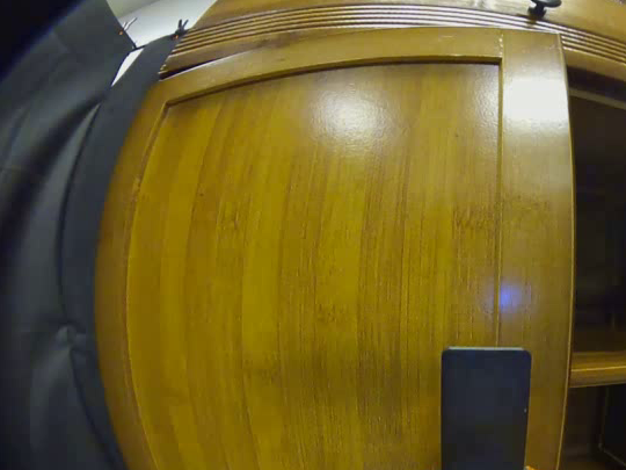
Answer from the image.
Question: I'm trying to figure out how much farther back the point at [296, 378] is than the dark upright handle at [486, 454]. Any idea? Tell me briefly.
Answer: by 3.2 in

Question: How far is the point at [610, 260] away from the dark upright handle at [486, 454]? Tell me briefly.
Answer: roughly 20.9 in

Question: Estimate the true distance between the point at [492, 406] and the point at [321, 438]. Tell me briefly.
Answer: They're about 4.1 in apart.

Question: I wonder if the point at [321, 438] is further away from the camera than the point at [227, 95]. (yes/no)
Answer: No.

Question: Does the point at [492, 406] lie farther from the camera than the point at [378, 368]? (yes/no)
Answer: No.

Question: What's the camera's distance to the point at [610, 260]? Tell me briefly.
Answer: I'd estimate 17.4 in.

